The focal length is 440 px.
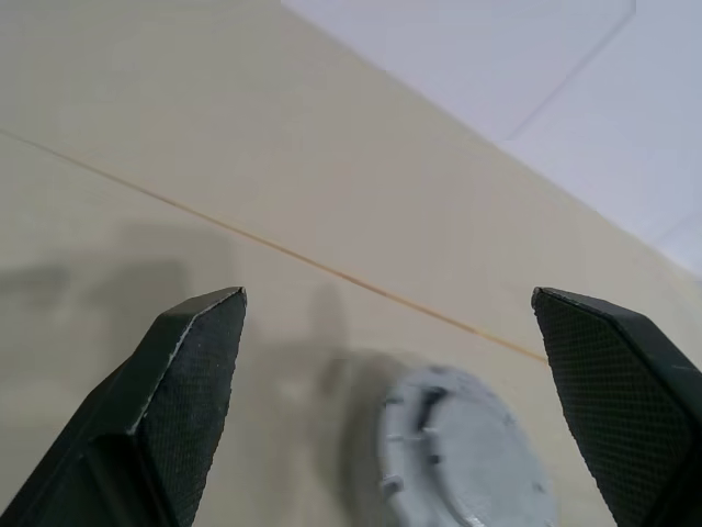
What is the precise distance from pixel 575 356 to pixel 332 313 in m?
0.176

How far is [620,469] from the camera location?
0.232 ft

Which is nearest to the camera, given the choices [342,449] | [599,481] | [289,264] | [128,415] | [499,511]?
[128,415]

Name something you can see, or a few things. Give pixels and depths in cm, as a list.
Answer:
- puck (466, 452): 17.5 cm

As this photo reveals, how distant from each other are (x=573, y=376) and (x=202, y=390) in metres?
0.072

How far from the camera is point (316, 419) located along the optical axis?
0.202m

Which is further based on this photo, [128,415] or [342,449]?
[342,449]

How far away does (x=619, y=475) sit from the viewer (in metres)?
0.071

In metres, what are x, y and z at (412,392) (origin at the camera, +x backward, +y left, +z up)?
(-0.193, -0.026, -0.057)

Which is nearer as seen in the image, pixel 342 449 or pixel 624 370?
pixel 624 370

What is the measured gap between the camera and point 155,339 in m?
0.069

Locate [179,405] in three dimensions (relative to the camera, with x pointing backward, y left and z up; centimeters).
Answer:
(-6.6, 2.7, -2.2)

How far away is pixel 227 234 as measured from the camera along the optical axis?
246mm

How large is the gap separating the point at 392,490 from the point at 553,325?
10.6 cm

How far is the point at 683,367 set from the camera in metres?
0.064

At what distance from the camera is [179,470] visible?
2.60 inches

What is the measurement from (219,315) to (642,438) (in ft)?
0.247

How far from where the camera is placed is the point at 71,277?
7.12 inches
